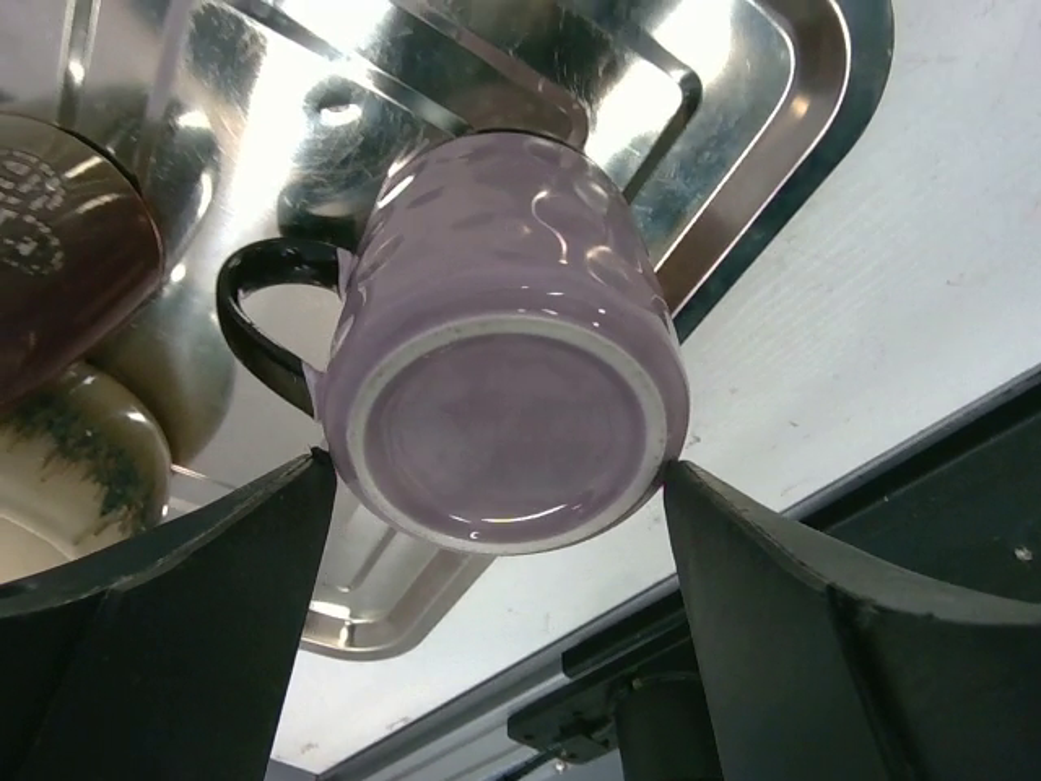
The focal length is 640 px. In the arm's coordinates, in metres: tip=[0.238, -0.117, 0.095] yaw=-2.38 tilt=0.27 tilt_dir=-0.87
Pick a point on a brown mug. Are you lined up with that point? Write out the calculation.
Brown mug: pixel (82, 251)
Spot straight below the gripper: (495, 471)
Offset right in the image ≈ -0.112 m
Offset up in the image ≈ 0.035 m
Image right, in the arm's axes = (cos(yaw), sin(yaw)) = (cos(-2.38), sin(-2.38)) = (-0.724, -0.690)
Image up, in the arm's axes = (-sin(yaw), cos(yaw)) = (0.690, -0.724)
Move = offset right * image right + offset up * image up = -0.112 * (-0.724, -0.690) + 0.035 * (0.690, -0.724) = (0.105, 0.052) m
Target = tip + move = (0.238, -0.117) + (0.105, 0.052) = (0.343, -0.065) m
Length of the move = sqrt(0.105^2 + 0.052^2) = 0.117 m
Lined up (within 0.02 m)? 0.117 >= 0.02, so no
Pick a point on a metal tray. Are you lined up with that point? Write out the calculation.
Metal tray: pixel (257, 117)
Spot straight below the gripper: (495, 471)
Offset right in the image ≈ -0.069 m
Offset up in the image ≈ 0.061 m
Image right, in the arm's axes = (cos(yaw), sin(yaw)) = (cos(-2.38), sin(-2.38)) = (-0.724, -0.690)
Image up, in the arm's axes = (-sin(yaw), cos(yaw)) = (0.690, -0.724)
Move = offset right * image right + offset up * image up = -0.069 * (-0.724, -0.690) + 0.061 * (0.690, -0.724) = (0.092, 0.003) m
Target = tip + move = (0.238, -0.117) + (0.092, 0.003) = (0.330, -0.114) m
Length of the move = sqrt(0.092^2 + 0.003^2) = 0.092 m
Lined up (within 0.02 m)? 0.092 >= 0.02, so no
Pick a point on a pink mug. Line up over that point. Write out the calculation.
Pink mug: pixel (500, 402)
Spot straight below the gripper: (495, 471)
Offset right in the image ≈ 0.002 m
Offset up in the image ≈ 0.023 m
Image right, in the arm's axes = (cos(yaw), sin(yaw)) = (cos(-2.38), sin(-2.38)) = (-0.724, -0.690)
Image up, in the arm's axes = (-sin(yaw), cos(yaw)) = (0.690, -0.724)
Move = offset right * image right + offset up * image up = 0.002 * (-0.724, -0.690) + 0.023 * (0.690, -0.724) = (0.014, -0.018) m
Target = tip + move = (0.238, -0.117) + (0.014, -0.018) = (0.252, -0.135) m
Length of the move = sqrt(0.014^2 + (-0.018)^2) = 0.023 m
Lined up before the move (within 0.02 m)? 0.023 >= 0.02, so no
